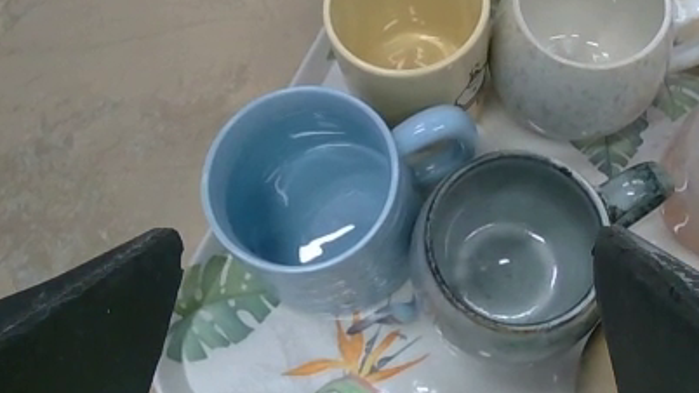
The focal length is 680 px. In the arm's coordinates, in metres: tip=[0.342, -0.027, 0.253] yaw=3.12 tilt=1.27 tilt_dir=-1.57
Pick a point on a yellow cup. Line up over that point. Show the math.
Yellow cup: pixel (407, 21)
Going straight down, the gripper lands at: (430, 361)
Gap right in the picture ≈ -0.011 m
Gap up in the picture ≈ 0.177 m
Picture right, in the arm's axes = (cos(yaw), sin(yaw)) = (cos(3.12), sin(3.12)) = (-1.000, 0.022)
Picture up, in the arm's axes = (-sin(yaw), cos(yaw)) = (-0.022, -1.000)
Move = gap right × picture right + gap up × picture up = -0.011 × (-1.000, 0.022) + 0.177 × (-0.022, -1.000) = (0.007, -0.177) m
Target = tip + move = (0.342, -0.027) + (0.007, -0.177) = (0.349, -0.204) m
Distance to move = √(0.007² + (-0.177)²) = 0.177 m
Lined up already (within 0.02 m)? 0.177 ≥ 0.02, so no
